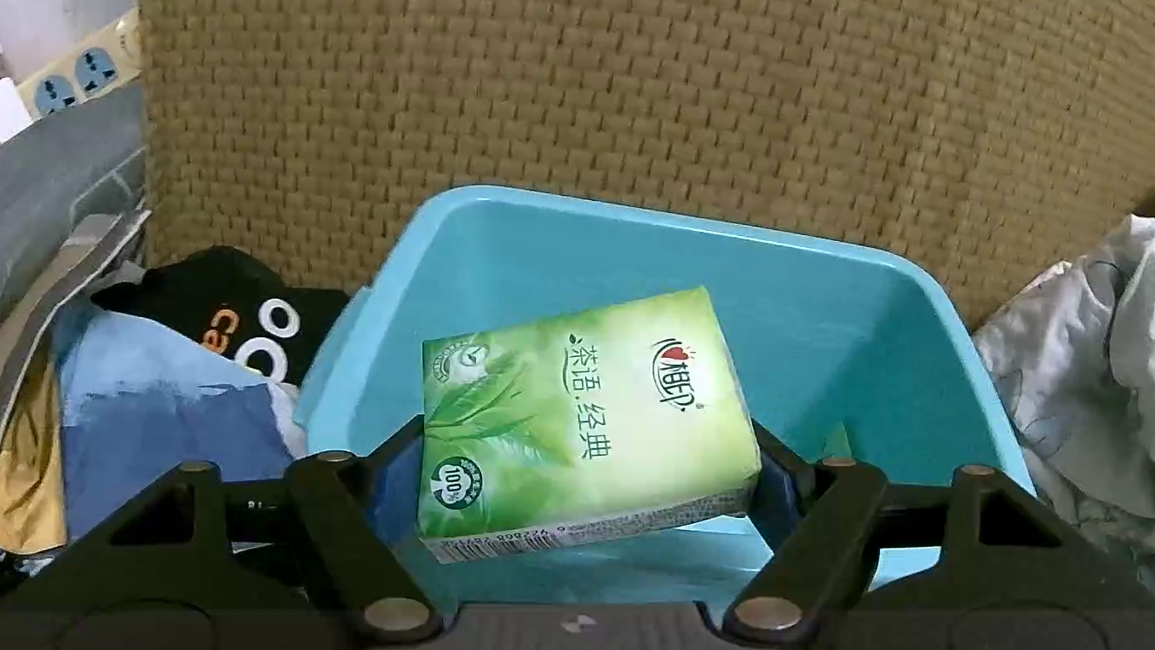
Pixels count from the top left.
Input: Which is the more distant of the green tissue pack and the turquoise bin?
Output: The turquoise bin
Input: Set the gripper width for the green tissue pack: how wide is it?
Output: 67 millimetres
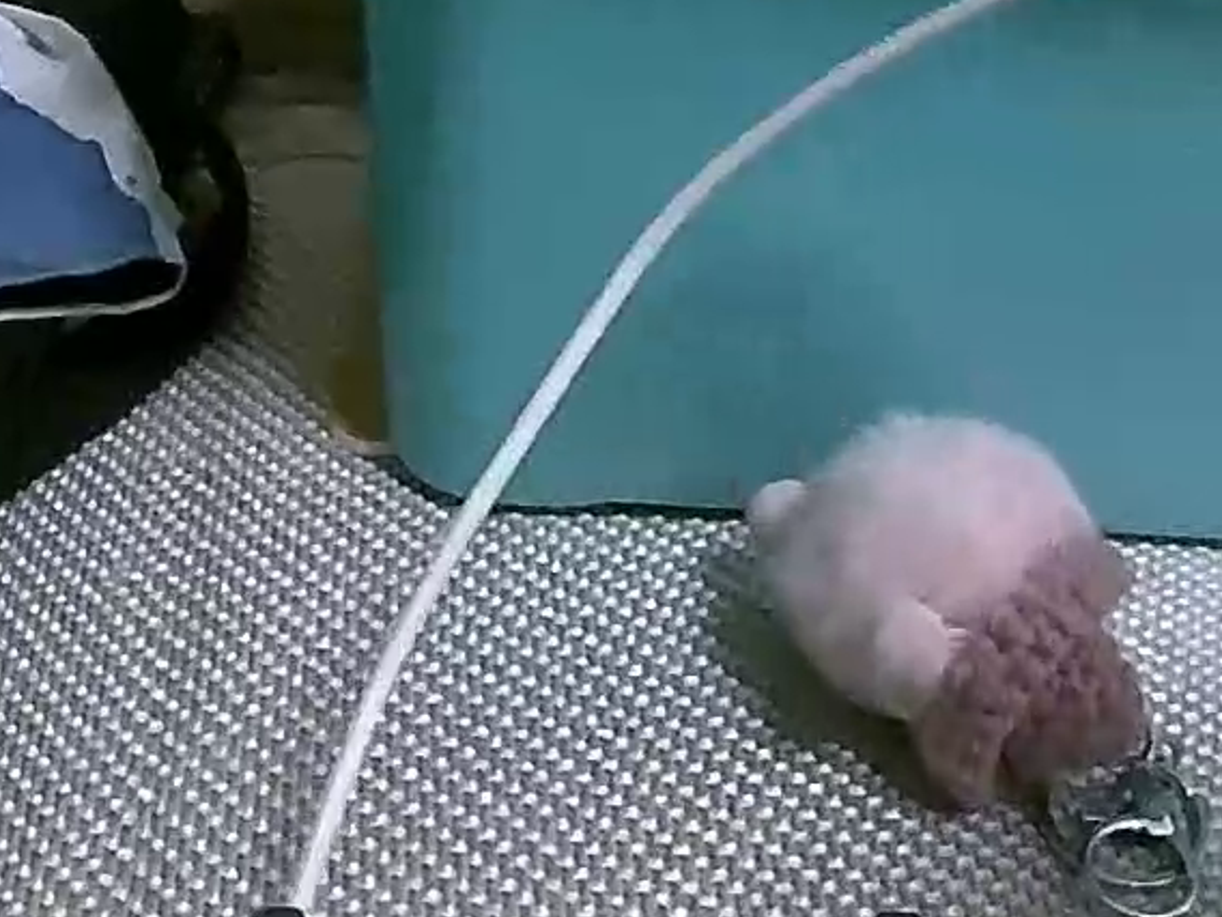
Input: Set the gripper width for the pink crochet keychain plush: how wide is it?
Output: 47 millimetres
